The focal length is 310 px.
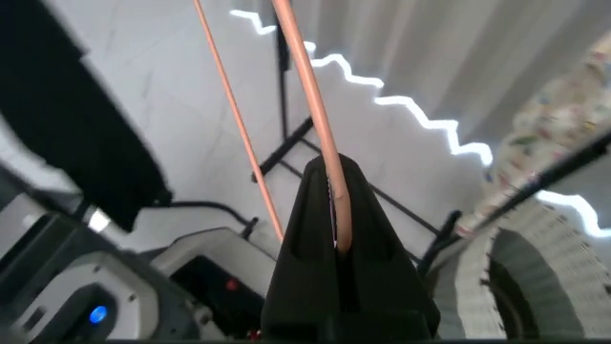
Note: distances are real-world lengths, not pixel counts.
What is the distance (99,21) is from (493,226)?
6.526 ft

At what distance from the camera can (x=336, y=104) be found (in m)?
1.440

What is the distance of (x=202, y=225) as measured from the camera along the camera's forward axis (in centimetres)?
117.4

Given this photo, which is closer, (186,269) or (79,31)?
(186,269)

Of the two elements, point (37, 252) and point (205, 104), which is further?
point (205, 104)

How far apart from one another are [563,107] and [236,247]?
821 millimetres

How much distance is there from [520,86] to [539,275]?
0.620 metres

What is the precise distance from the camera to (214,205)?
4.002 ft

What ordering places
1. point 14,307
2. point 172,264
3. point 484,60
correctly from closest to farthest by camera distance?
point 14,307 → point 172,264 → point 484,60

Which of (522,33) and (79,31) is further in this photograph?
(79,31)

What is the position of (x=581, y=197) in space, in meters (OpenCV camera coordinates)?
(1.126, 0.106, 1.236)

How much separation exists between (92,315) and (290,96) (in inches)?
48.39

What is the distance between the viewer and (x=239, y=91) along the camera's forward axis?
4.777 feet

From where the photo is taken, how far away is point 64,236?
0.404 metres

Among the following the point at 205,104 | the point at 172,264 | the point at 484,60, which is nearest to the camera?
the point at 172,264

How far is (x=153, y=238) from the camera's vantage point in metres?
1.148

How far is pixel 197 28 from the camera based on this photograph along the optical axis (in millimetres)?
1617

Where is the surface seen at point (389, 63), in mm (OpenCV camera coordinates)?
(378, -472, 1351)

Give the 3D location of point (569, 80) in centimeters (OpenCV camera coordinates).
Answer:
(42.7, -14.5, 49.1)

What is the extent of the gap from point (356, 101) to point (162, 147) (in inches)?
34.95

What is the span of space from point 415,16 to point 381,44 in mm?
206

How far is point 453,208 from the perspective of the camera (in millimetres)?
1249

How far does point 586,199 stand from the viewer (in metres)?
1.231
